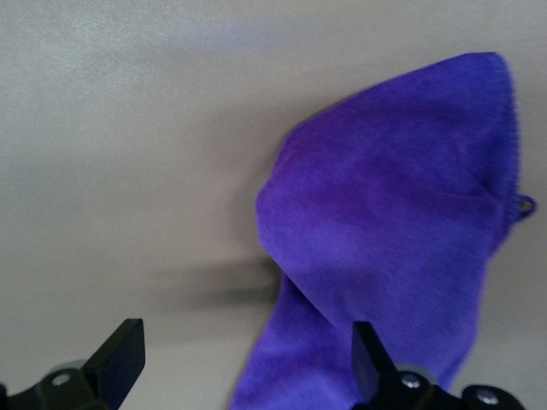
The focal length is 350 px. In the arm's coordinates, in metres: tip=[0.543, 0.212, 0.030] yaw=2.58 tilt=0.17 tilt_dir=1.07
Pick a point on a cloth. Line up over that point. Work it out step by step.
Cloth: pixel (400, 244)
Where the gripper would land: (254, 286)
Error right in the image ≈ 0.065 m
Error up in the image ≈ 0.041 m
Image right, in the arm's axes = (cos(yaw), sin(yaw)) = (cos(2.58), sin(2.58)) = (-0.846, 0.533)
Image up, in the arm's axes = (-sin(yaw), cos(yaw)) = (-0.533, -0.846)
Move = error right * image right + error up * image up = 0.065 * (-0.846, 0.533) + 0.041 * (-0.533, -0.846) = (-0.077, 0.000) m
Goal = tip + move = (0.543, 0.212) + (-0.077, 0.000) = (0.466, 0.212) m
Distance to move = sqrt((-0.077)^2 + 0.000^2) = 0.077 m
Lined up to begin with (within 0.02 m)? 0.077 >= 0.02, so no
